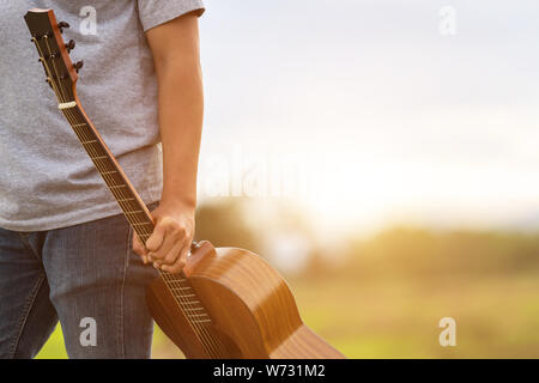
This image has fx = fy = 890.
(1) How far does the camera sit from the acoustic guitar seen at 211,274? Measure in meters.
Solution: approx. 1.51 meters
